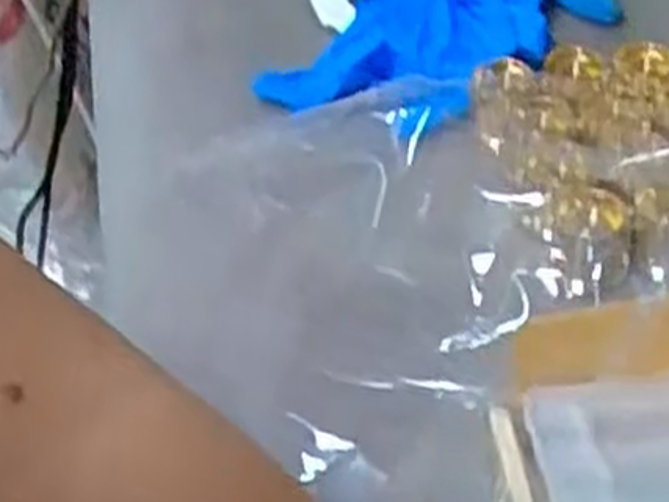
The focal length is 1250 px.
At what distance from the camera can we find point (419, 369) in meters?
0.397

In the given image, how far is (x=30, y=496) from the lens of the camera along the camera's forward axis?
251 millimetres

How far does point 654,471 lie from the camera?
1.192 feet

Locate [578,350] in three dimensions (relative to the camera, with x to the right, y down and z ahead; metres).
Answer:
(0.076, 0.031, 0.386)

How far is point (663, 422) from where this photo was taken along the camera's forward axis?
38.2 centimetres

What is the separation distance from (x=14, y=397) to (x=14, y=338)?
1.2cm

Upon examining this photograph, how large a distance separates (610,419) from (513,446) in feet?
0.105

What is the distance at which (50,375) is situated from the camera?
25.8 centimetres

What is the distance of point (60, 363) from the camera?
10.23 inches

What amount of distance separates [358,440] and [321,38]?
26.8cm

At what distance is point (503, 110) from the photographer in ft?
1.730

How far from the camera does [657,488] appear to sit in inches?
14.08

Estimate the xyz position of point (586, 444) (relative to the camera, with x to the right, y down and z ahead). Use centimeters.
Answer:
(7.6, 5.8, 37.3)

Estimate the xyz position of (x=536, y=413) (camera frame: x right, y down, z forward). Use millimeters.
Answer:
(63, 50, 384)

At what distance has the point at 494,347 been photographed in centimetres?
38.2

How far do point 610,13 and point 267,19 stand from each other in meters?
0.177
